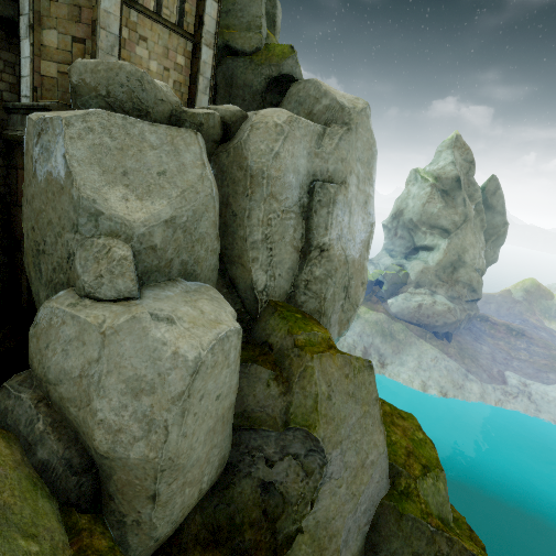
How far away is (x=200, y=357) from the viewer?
24.2 feet

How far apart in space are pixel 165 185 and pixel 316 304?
7.06 meters

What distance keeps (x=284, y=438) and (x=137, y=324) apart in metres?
5.67

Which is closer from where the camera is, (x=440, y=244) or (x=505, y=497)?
(x=505, y=497)

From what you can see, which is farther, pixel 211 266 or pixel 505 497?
pixel 505 497

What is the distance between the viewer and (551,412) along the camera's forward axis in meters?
41.8

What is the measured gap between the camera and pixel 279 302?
12964mm

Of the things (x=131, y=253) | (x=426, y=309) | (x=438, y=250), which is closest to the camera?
(x=131, y=253)

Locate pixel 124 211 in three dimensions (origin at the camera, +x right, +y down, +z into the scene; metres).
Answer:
(-3.73, -1.62, 8.43)

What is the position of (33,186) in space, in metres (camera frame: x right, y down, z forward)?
(-6.41, -2.41, 9.00)

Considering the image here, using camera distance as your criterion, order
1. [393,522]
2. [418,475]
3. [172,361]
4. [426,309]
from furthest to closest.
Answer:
[426,309]
[418,475]
[393,522]
[172,361]

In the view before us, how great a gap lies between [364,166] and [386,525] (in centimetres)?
1343

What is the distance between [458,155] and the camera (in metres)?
56.8

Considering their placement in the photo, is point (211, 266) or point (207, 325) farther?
point (211, 266)

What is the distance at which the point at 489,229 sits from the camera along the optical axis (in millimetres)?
61595

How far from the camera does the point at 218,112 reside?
12.0 meters

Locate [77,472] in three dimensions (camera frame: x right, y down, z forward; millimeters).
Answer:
(-4238, 4094, 7519)

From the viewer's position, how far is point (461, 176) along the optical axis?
56.6m

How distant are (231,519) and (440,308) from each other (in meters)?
44.7

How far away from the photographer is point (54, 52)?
10285mm

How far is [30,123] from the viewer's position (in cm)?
888

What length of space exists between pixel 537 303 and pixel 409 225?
1267 inches

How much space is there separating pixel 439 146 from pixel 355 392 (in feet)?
191
